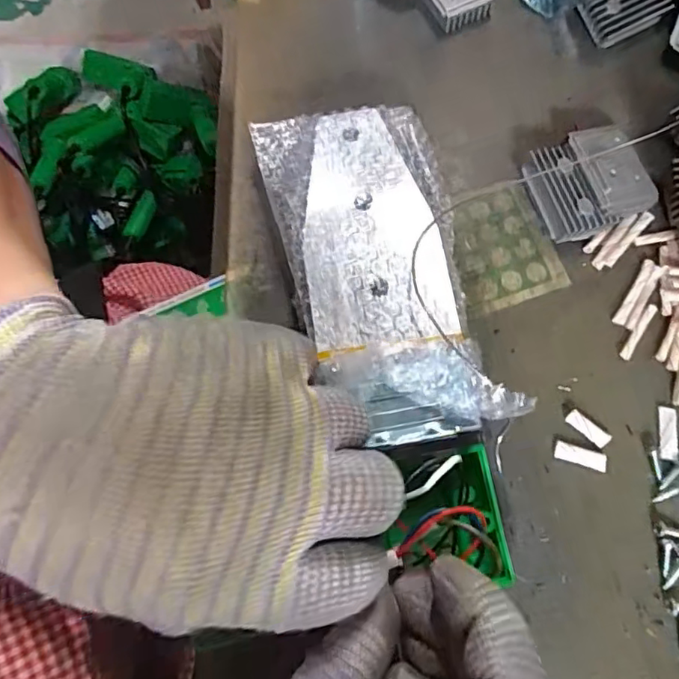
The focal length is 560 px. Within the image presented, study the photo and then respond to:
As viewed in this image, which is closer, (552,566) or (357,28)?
(552,566)

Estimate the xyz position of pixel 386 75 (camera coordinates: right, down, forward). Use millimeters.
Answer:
(26, -145, 289)

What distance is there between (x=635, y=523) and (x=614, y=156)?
0.535 ft

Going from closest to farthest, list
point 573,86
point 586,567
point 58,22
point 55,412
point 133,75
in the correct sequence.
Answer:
point 55,412
point 586,567
point 573,86
point 133,75
point 58,22

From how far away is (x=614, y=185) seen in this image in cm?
24.6

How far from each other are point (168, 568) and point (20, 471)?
4.4 centimetres

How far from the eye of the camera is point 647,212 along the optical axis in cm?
25.8

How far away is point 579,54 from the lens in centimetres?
28.2

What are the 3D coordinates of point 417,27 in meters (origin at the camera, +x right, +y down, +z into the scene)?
(0.043, -0.173, 0.288)

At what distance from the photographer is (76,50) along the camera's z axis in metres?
1.164

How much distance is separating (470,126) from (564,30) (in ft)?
0.268

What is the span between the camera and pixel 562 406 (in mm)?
246

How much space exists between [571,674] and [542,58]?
0.955 ft

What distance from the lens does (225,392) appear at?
0.163 m

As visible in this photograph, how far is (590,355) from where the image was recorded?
0.250 m

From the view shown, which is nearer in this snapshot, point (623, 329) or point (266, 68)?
point (623, 329)

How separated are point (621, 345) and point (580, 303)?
0.086 feet

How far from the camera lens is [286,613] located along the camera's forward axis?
15.7 cm

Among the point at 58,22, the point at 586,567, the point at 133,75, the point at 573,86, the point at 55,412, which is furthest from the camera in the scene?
the point at 58,22

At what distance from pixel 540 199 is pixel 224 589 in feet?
0.671

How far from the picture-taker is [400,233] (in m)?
0.239

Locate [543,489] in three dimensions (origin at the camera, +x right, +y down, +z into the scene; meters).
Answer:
(0.088, 0.062, 0.240)

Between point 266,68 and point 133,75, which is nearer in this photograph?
point 266,68
